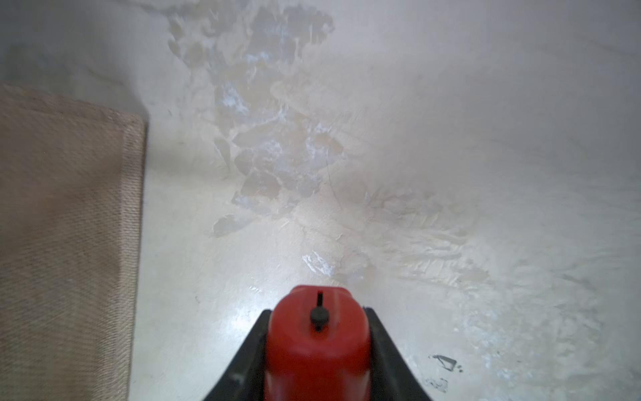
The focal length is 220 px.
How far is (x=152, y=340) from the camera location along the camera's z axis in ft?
0.605

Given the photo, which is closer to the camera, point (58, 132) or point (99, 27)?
point (58, 132)

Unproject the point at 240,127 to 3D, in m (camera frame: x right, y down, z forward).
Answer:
(-0.058, -0.051, 0.171)

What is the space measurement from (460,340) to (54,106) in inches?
11.63

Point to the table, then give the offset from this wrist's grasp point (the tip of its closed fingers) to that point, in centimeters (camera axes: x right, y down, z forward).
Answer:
[239,321], offset (-6.1, 3.8, 8.0)

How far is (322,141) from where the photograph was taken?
164 millimetres

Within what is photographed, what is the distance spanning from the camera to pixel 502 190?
152 mm

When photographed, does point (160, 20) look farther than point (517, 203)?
Yes

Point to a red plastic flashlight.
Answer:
[317, 340]

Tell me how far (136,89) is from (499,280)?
0.302m

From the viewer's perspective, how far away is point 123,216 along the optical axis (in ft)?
0.578

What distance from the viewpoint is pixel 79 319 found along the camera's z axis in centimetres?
15.6

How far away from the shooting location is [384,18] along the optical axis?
0.514 ft

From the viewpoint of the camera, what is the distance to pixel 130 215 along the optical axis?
17.7 centimetres

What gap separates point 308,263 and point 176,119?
0.147 metres

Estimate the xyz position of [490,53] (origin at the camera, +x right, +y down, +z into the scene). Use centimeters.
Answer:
(11.6, -9.1, 15.0)

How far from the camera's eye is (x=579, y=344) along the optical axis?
15.0cm

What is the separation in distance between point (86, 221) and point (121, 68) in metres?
0.115

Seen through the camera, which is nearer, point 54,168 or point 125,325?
point 54,168
